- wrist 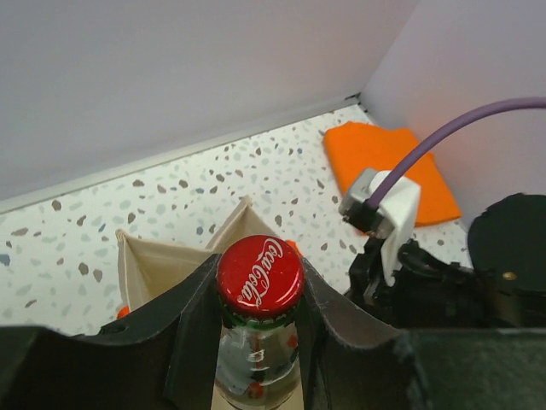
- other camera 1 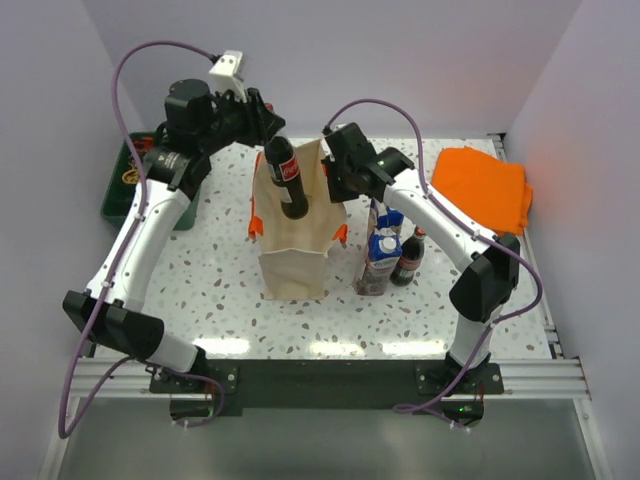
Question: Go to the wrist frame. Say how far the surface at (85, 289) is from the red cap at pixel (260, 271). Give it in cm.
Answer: 47.5 cm

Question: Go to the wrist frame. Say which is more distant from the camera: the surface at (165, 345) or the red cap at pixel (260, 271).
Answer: the red cap at pixel (260, 271)

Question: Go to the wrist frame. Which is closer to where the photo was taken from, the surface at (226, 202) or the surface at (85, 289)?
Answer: the surface at (85, 289)

